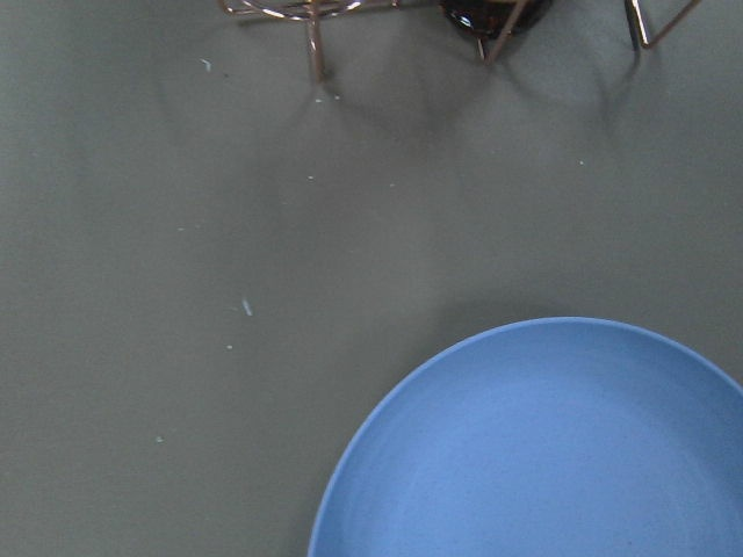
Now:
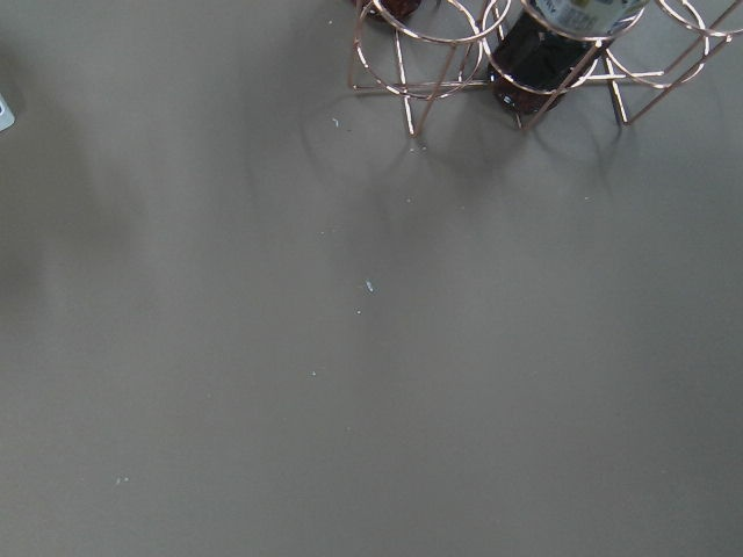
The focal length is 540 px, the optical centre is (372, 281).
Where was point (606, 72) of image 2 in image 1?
out of view
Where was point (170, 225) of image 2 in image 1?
out of view
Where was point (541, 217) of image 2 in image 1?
[512, 195]
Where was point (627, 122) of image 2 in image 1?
[648, 44]
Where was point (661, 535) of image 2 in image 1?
out of view
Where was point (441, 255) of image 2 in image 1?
[358, 257]
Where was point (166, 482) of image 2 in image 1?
out of view
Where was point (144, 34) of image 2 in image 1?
out of view
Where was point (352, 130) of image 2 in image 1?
[230, 75]
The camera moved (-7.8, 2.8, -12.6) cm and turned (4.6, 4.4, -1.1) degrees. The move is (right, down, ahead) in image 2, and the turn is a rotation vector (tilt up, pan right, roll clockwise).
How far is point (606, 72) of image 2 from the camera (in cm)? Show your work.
Same point in image 1: out of view, so can't triangulate
Depth by eye ≈ 44.5 cm
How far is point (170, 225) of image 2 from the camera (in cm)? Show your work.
Same point in image 1: out of view, so can't triangulate
Depth by eye ≈ 37.5 cm
